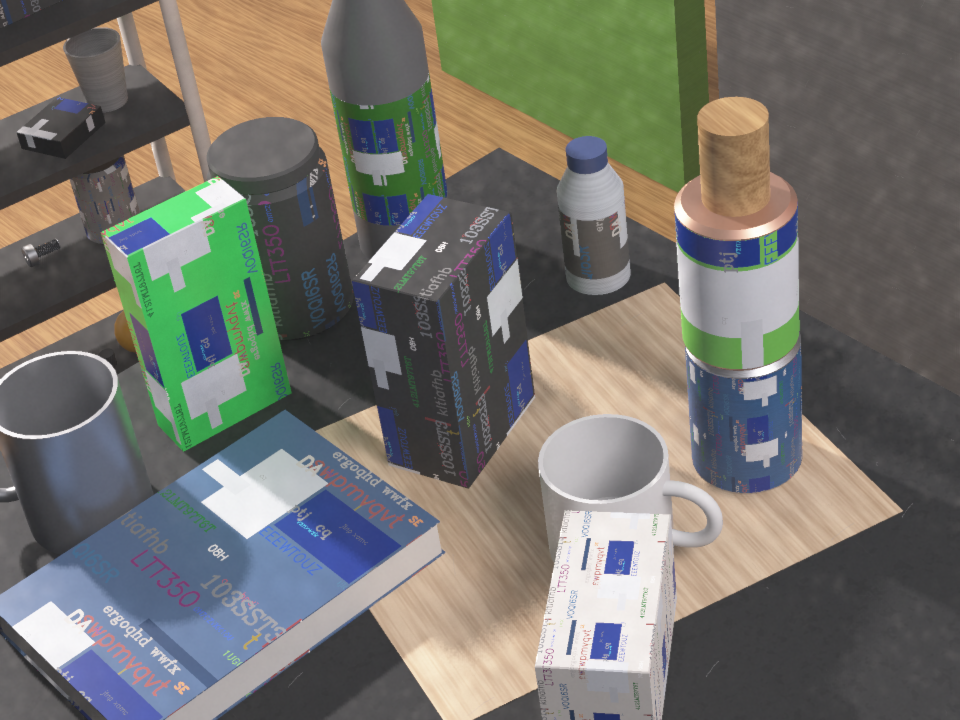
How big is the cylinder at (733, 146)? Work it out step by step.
Actual span ≈ 7.0 cm
Edge pixels: (732, 97), (735, 216)
Span in pixels = √((735 - 732)² + (216 - 97)²) = 119 px
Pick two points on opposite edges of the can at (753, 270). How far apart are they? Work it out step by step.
Actual span ≈ 7.3 cm
Edge pixels: (678, 274), (798, 269)
Span in pixels = √((798 - 678)² + (274 - 269)²) = 120 px
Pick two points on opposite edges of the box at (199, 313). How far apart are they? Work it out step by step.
Actual span ≈ 9.8 cm
Edge pixels: (131, 334), (267, 294)
Span in pixels = √((267 - 131)² + (334 - 294)²) = 142 px
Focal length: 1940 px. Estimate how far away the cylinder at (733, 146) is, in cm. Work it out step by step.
Distance = focal length · actual span / span in pixels = 1940 · 7.0 / 119 = 114.1 cm
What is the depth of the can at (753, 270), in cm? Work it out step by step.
Distance = focal length · actual span / span in pixels = 1940 · 7.3 / 120 = 118.0 cm
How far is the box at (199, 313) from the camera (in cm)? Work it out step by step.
Distance = focal length · actual span / span in pixels = 1940 · 9.8 / 142 = 133.9 cm
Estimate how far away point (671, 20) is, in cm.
277.7
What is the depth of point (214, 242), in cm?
131.1
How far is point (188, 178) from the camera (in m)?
3.171
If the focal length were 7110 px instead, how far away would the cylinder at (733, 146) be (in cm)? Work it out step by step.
Distance = focal length · actual span / span in pixels = 7110 · 7.0 / 119 = 418.2 cm
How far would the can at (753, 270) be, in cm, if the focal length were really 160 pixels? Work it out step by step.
Distance = focal length · actual span / span in pixels = 160 · 7.3 / 120 = 9.7 cm
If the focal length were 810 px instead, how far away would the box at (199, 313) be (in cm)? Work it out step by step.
Distance = focal length · actual span / span in pixels = 810 · 9.8 / 142 = 55.9 cm
